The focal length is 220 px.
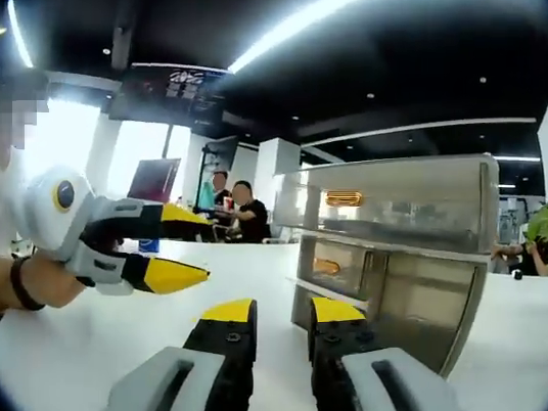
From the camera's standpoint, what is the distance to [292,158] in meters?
4.75

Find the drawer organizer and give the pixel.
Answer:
[401,253]

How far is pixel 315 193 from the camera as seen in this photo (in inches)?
7.97

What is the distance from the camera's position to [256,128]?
4.23 m

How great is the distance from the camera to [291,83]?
268.9 centimetres

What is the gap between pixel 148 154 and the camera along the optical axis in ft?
12.14

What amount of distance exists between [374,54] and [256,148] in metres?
3.77

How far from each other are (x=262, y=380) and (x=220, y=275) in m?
0.34

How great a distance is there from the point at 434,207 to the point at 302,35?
250.7cm

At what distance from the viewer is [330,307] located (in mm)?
89

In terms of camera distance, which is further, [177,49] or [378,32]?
[177,49]

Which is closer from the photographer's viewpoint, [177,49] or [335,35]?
[335,35]

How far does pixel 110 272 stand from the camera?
0.13 m

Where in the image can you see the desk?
[84, 334]

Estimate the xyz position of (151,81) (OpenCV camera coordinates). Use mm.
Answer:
(-629, -622, 834)

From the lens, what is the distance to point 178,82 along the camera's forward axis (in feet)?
2.86

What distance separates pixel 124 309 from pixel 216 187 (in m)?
1.88

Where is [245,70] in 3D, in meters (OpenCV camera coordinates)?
(-0.403, -1.858, 2.534)

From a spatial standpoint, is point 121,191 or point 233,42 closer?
point 233,42
